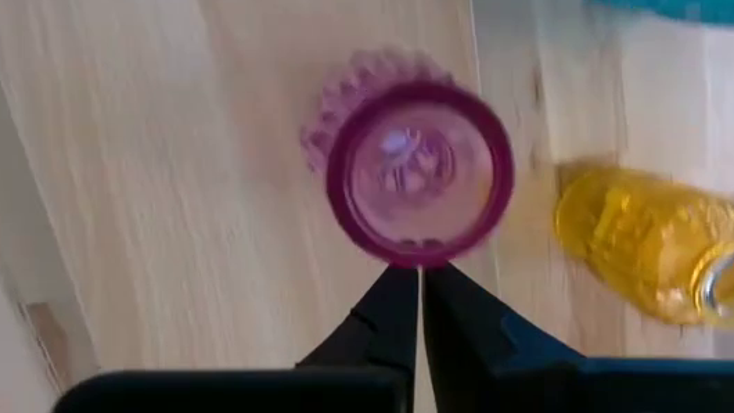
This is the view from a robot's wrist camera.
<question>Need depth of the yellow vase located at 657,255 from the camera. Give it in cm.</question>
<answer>18.1 cm</answer>
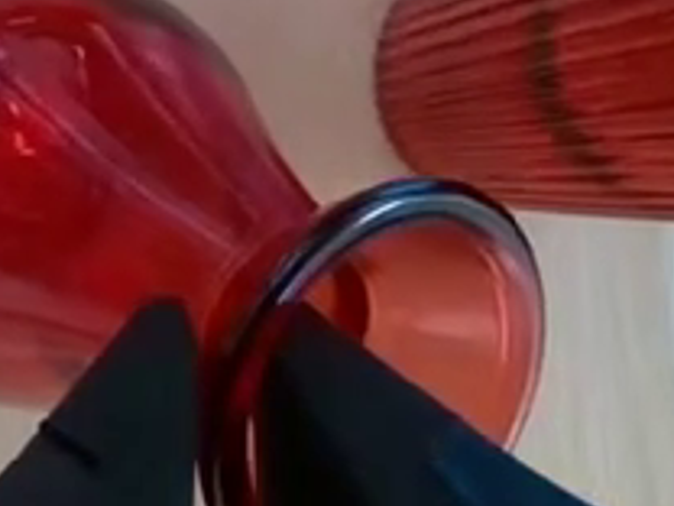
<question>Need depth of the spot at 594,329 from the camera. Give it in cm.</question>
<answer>23.2 cm</answer>
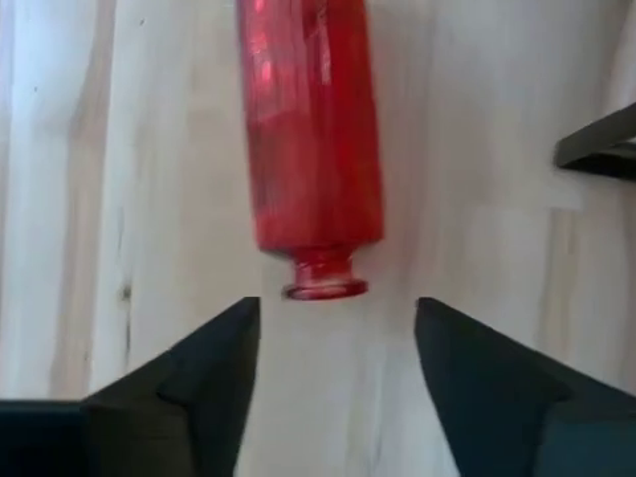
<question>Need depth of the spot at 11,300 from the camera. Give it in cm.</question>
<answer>22.4 cm</answer>
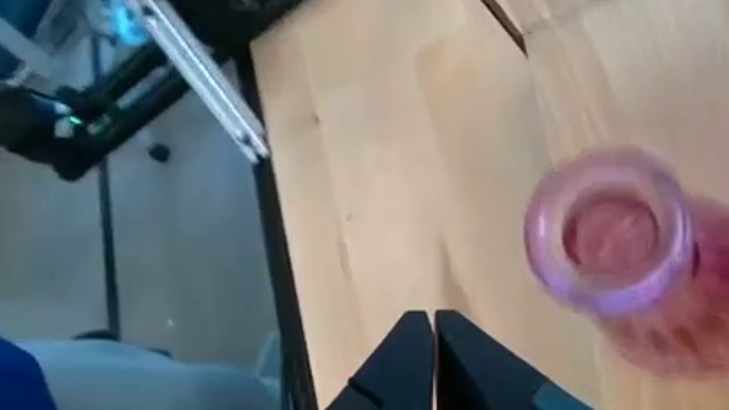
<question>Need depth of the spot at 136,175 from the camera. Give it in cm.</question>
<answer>204.1 cm</answer>
